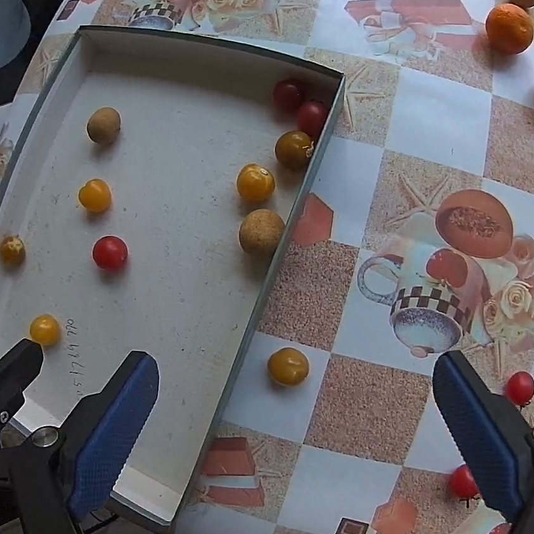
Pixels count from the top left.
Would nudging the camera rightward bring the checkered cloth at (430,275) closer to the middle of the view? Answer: Yes
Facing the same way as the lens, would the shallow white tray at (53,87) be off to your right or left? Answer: Left
